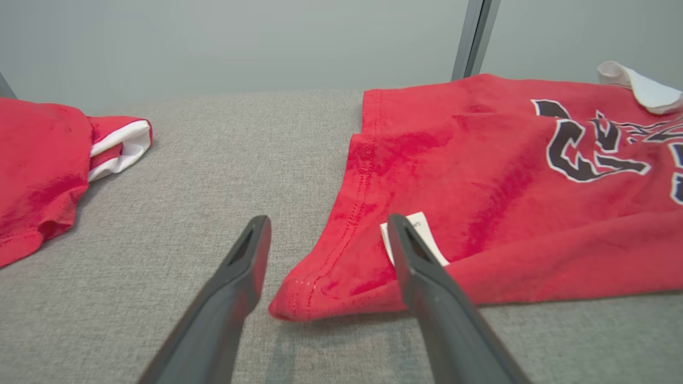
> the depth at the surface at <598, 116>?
roughly 257 mm
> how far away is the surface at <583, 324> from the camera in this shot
roughly 131 mm
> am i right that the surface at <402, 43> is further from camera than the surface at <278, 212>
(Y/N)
Y
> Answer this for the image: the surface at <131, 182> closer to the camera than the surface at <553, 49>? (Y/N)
Y
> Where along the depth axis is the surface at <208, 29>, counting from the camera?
roughly 567 mm
